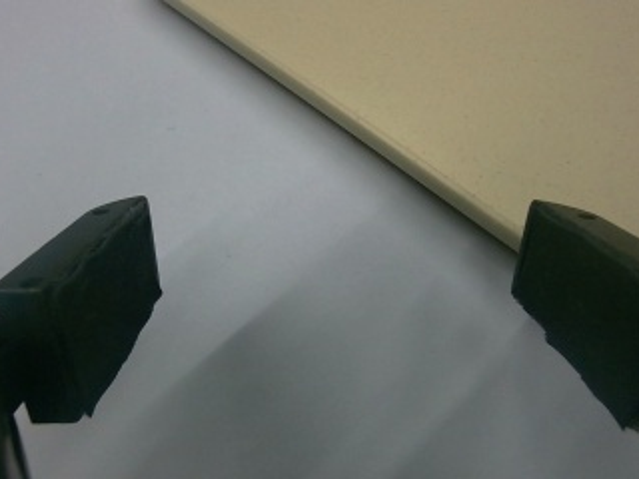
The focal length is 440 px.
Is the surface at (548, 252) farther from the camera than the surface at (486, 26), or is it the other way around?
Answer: The surface at (486, 26).
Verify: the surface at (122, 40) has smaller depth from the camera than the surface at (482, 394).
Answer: No.
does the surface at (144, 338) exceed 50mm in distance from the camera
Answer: Yes.
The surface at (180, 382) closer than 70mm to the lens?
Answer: No.
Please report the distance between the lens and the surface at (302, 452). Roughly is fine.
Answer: Approx. 101mm.
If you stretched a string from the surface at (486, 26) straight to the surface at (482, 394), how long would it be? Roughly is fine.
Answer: Approx. 136mm.
